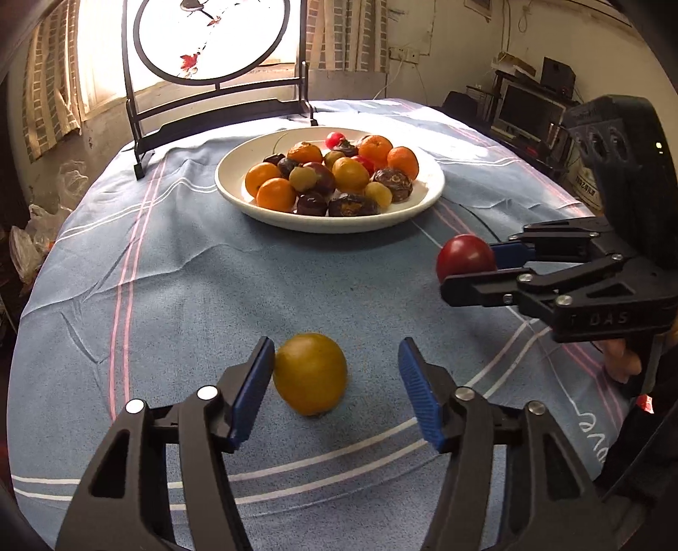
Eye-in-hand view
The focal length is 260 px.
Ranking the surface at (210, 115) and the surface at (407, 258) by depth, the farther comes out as the surface at (210, 115).
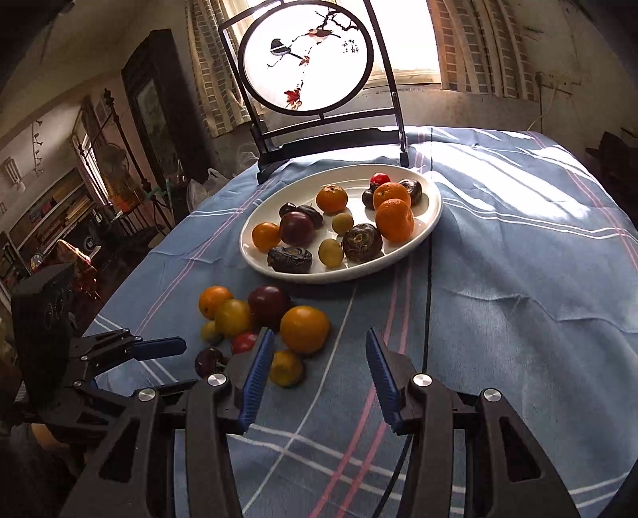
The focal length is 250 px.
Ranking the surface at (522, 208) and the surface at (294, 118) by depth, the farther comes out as the surface at (294, 118).
